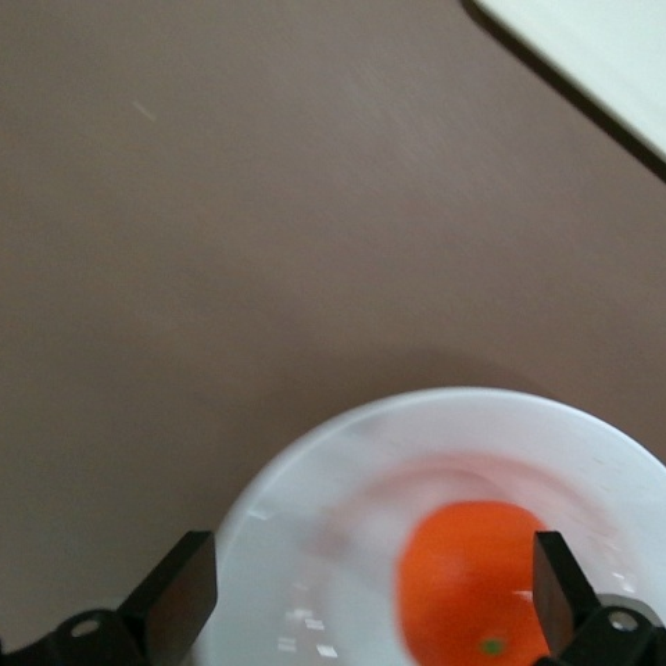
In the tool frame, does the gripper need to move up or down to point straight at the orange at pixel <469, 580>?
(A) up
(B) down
(B)
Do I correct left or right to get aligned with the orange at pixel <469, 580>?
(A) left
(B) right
(B)
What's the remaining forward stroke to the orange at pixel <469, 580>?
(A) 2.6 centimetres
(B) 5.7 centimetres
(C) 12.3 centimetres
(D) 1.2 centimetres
(B)
